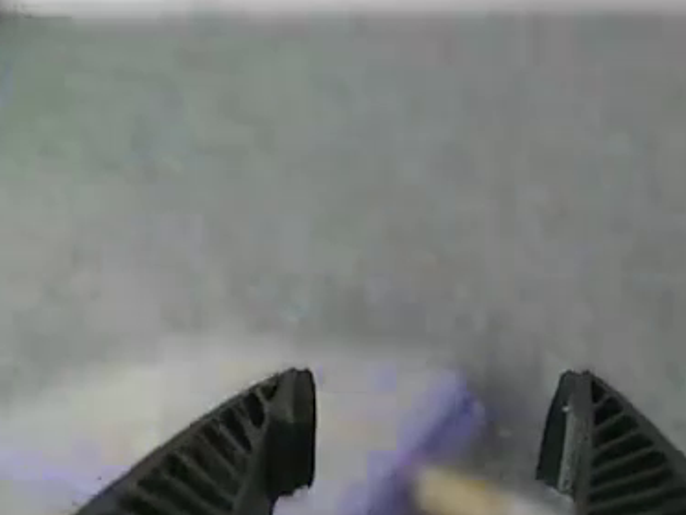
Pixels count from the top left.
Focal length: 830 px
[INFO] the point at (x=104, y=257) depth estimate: 0.443 m
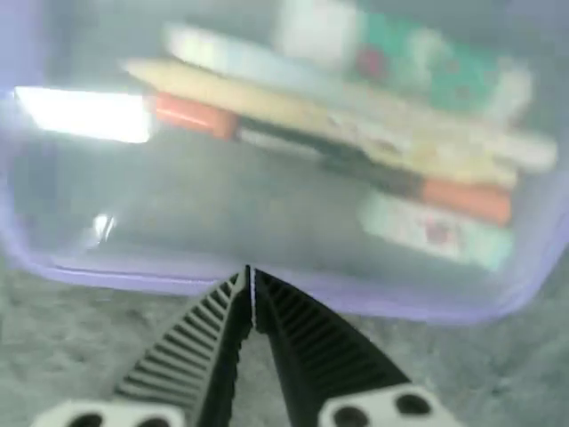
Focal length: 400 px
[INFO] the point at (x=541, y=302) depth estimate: 0.195 m
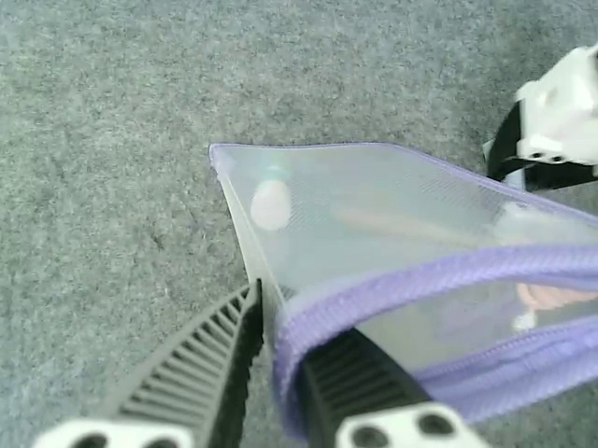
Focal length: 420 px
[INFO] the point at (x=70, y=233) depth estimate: 0.259 m
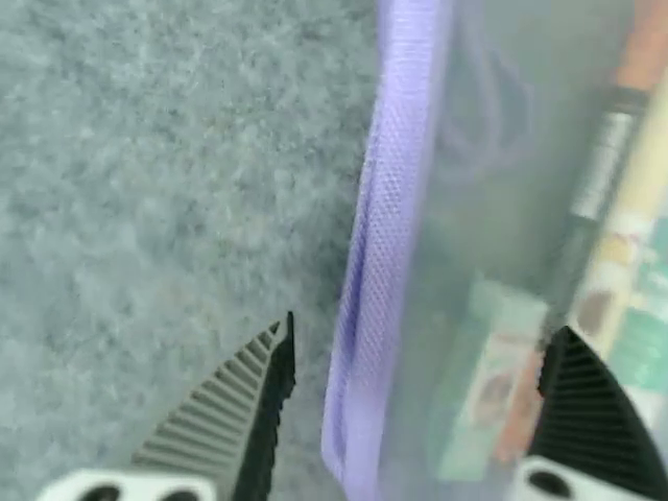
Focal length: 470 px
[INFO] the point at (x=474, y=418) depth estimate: 0.154 m
